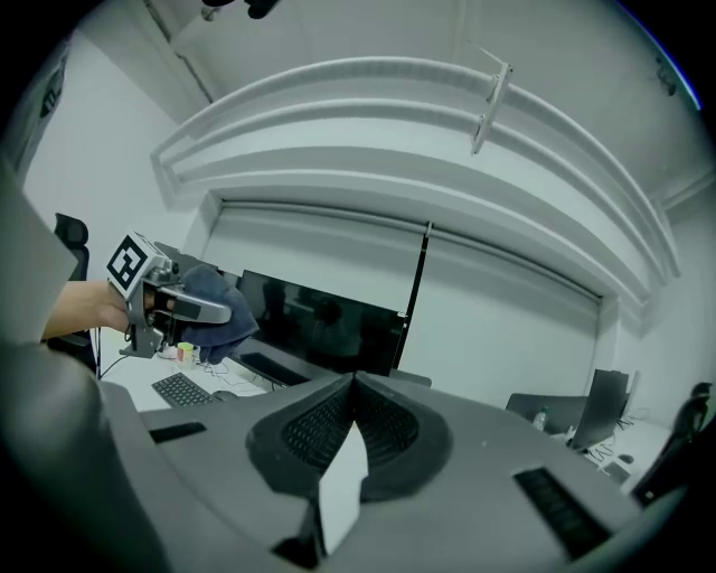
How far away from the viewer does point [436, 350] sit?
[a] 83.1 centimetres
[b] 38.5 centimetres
a
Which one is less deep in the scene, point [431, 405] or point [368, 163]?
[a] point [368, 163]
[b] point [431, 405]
b
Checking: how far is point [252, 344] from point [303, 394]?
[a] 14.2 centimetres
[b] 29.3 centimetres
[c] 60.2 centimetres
c
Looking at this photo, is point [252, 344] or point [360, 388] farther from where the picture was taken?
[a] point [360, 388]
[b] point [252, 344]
b
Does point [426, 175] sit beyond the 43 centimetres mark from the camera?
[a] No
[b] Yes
b
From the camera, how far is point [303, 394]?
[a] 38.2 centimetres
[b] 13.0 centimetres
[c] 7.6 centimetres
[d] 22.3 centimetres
c
